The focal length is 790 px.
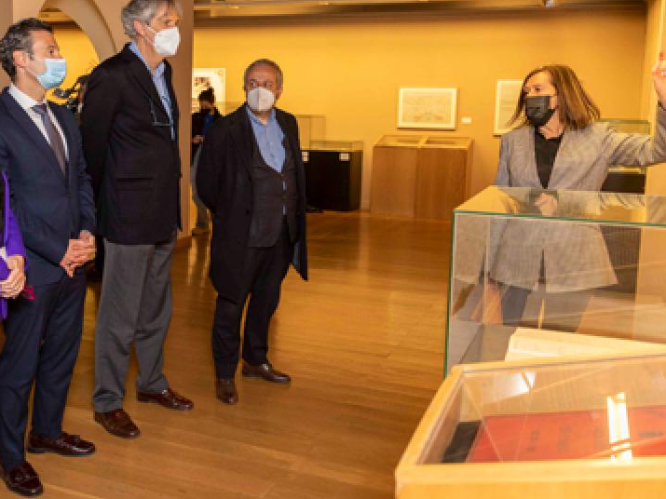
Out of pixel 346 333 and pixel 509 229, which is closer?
pixel 509 229

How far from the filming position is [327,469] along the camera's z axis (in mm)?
3407

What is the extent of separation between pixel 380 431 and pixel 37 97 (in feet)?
7.17

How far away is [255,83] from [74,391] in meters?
1.89

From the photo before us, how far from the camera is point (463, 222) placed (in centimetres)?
210

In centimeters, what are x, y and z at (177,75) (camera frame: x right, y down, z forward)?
(-158, -177, 787)

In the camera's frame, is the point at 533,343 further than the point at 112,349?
No

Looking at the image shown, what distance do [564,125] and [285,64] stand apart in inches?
407

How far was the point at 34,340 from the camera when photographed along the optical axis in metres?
2.87

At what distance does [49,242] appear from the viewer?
9.39ft

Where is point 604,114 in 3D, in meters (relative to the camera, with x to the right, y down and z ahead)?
(4.00, -2.02, 12.13)

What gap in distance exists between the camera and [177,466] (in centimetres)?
332

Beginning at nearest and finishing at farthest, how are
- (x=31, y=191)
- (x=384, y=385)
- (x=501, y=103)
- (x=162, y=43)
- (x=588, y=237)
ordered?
(x=588, y=237)
(x=31, y=191)
(x=162, y=43)
(x=384, y=385)
(x=501, y=103)

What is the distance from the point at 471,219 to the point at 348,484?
63.0 inches

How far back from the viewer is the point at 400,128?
12.8 metres

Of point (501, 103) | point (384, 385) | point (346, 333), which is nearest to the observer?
point (384, 385)

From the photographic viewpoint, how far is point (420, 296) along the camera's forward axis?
6.66 m

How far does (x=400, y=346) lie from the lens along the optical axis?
17.1 feet

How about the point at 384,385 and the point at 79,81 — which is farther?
the point at 79,81

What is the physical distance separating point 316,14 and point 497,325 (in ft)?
37.2

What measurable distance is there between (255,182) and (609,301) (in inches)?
87.0

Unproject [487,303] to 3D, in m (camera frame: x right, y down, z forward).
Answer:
(0.41, 0.14, 2.19)

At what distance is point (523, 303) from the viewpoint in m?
2.15
